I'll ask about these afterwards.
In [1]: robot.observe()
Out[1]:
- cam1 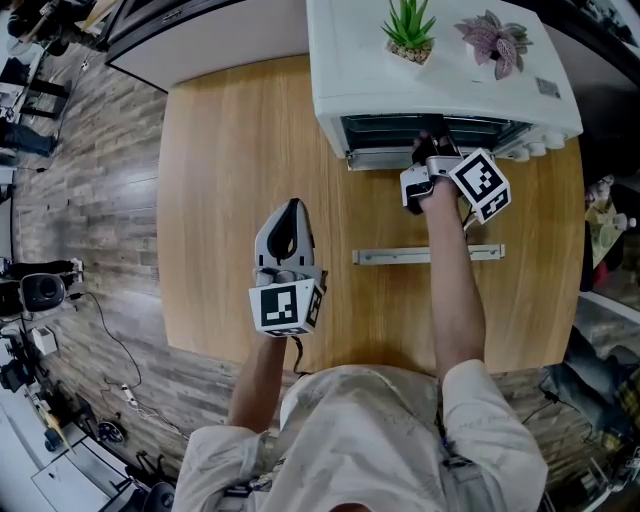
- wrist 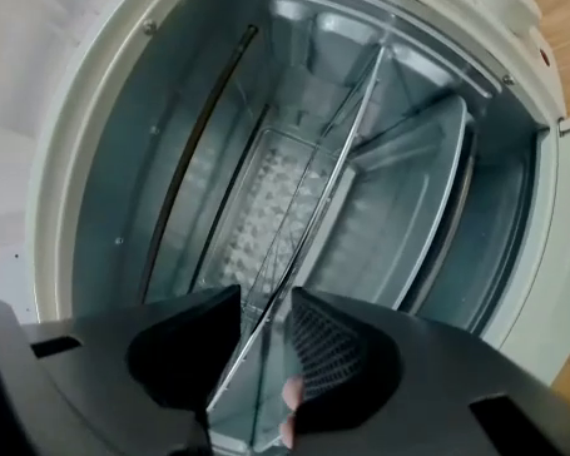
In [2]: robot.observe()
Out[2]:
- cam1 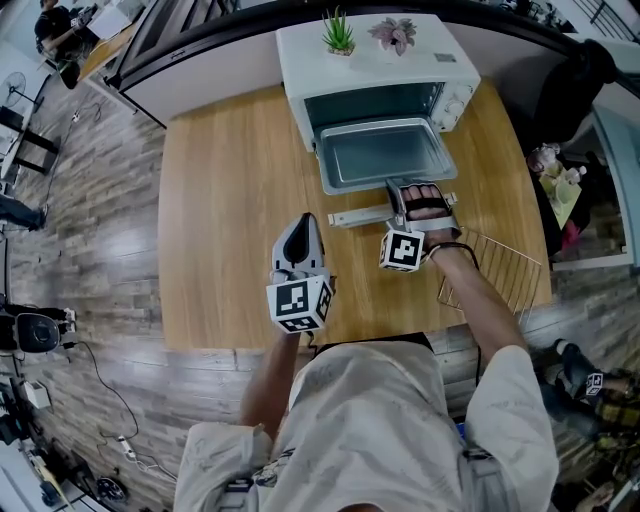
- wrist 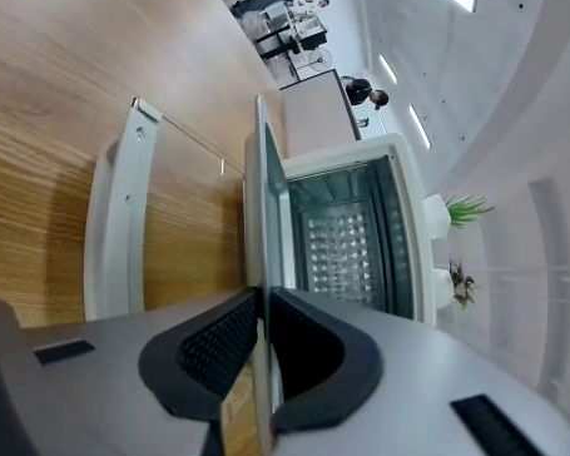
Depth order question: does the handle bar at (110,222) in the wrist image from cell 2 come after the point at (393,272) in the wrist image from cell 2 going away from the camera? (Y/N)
N.
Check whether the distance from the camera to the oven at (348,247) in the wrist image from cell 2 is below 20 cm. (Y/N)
N.
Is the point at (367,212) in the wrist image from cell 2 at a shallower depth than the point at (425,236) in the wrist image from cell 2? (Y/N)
N.
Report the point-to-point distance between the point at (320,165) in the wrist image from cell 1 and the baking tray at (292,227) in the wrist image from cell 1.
10.1 cm
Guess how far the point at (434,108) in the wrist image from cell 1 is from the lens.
The point at (434,108) in the wrist image from cell 1 sits about 9.5 cm away.
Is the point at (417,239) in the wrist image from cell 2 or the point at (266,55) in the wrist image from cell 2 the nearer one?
I'd say the point at (417,239) in the wrist image from cell 2.
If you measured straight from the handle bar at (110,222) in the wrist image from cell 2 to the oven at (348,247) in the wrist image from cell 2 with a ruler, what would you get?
Somewhere around 47.2 cm.
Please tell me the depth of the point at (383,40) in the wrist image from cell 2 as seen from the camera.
Approximately 352.6 cm.
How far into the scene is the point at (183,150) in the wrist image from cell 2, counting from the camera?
About 20.4 cm from the camera.
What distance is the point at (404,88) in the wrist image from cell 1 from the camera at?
Approximately 9.3 cm.
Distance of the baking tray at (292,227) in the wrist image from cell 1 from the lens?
Depth: 28.8 cm.
